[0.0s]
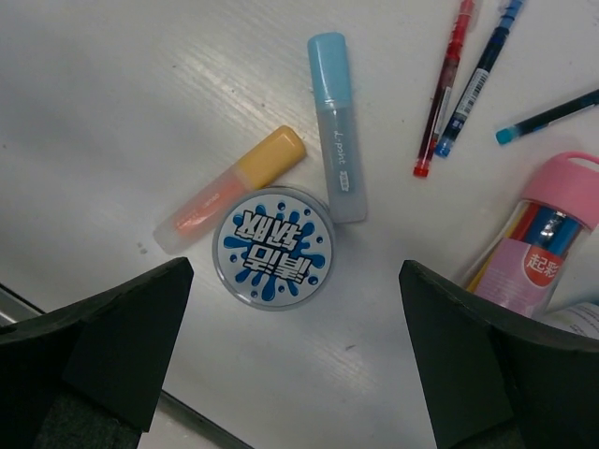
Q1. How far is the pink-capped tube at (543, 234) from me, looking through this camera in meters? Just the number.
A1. 0.212

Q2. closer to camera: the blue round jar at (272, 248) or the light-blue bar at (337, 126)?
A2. blue round jar

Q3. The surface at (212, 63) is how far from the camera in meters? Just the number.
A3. 0.240

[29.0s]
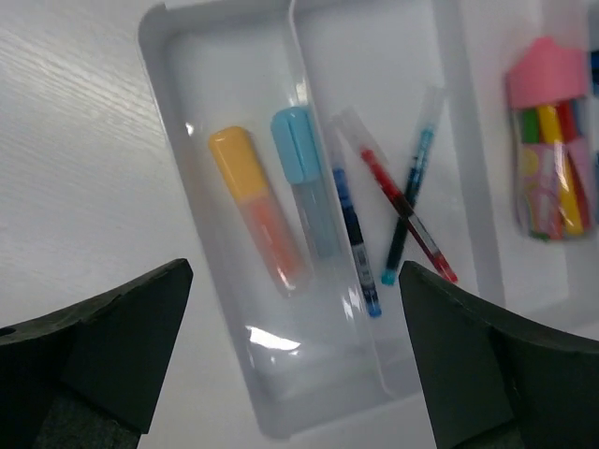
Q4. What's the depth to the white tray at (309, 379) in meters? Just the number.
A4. 0.278

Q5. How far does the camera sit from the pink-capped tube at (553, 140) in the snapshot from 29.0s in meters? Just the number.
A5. 0.231

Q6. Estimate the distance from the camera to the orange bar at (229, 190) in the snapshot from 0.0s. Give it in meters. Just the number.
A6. 0.238

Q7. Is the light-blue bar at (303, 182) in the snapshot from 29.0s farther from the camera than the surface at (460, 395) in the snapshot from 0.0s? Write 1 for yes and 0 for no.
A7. 1

